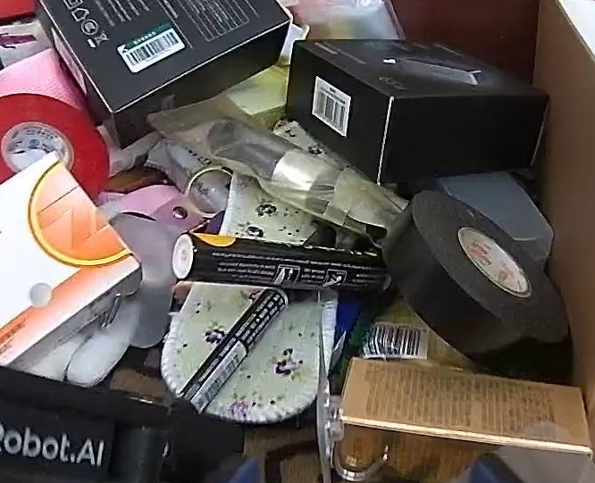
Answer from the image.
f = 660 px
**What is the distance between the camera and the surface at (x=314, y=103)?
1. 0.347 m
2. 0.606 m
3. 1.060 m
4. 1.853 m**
1

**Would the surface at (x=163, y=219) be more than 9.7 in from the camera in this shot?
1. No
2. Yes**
2

